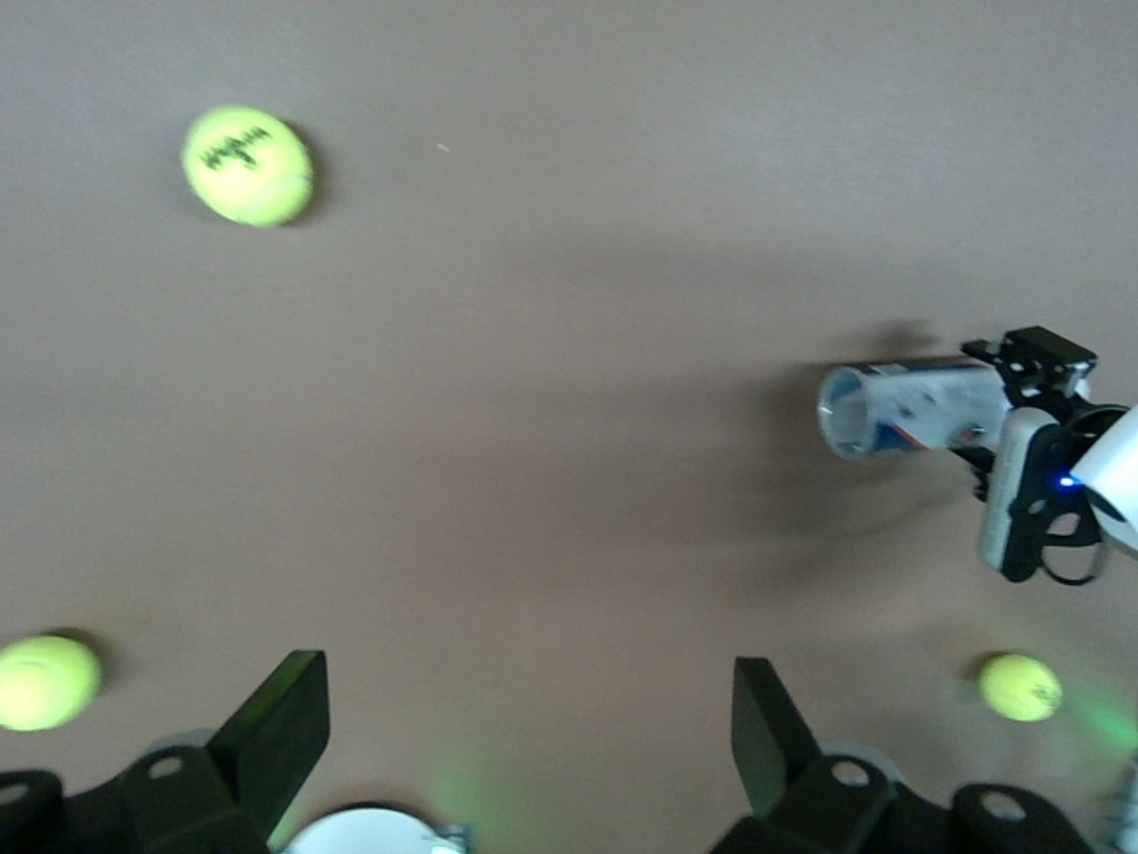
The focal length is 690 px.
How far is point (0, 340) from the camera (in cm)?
46.3
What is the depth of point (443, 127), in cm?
47.1
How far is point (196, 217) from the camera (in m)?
0.461
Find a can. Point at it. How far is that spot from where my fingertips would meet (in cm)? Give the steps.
Where the fingertips would meet: at (531, 695), depth: about 16.4 cm
Can: at (946, 401), depth: about 54.9 cm
Forward = object depth - fingertip depth = 54.9 - 16.4 = 38.5 cm
Right of the fingertips: about 30.9 cm
Down from the fingertips: about -8.9 cm
Total distance = sqrt(forward^2 + right^2 + down^2) = sqrt(38.5^2 + 30.9^2 + (-8.9)^2) = 50.2 cm
